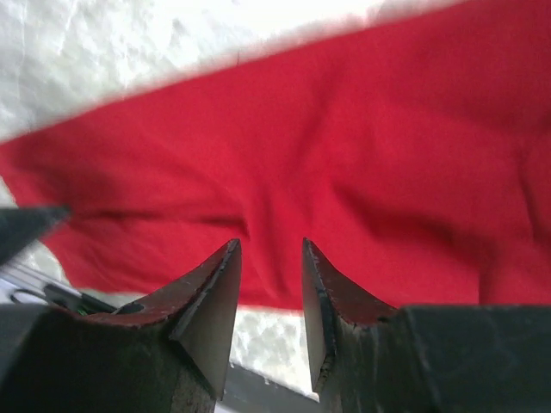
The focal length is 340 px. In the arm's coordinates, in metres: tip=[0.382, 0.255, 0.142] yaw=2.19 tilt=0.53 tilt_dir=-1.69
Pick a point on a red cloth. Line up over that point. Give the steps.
Red cloth: at (391, 144)
Going straight down, the gripper lands at: (341, 155)
Gap right in the picture ≈ 0.033 m
Gap up in the picture ≈ 0.014 m
Picture right, in the arm's axes = (cos(yaw), sin(yaw)) = (cos(2.19), sin(2.19)) = (-0.580, 0.814)
Picture up, in the arm's axes = (-sin(yaw), cos(yaw)) = (-0.814, -0.580)
Move = gap right × picture right + gap up × picture up = 0.033 × (-0.580, 0.814) + 0.014 × (-0.814, -0.580) = (-0.031, 0.019) m
Target = tip + move = (0.382, 0.255) + (-0.031, 0.019) = (0.351, 0.274) m
Distance to move = √((-0.031)² + 0.019²) = 0.036 m
Lined up before the move (within 0.02 m)? 0.036 ≥ 0.02, so no
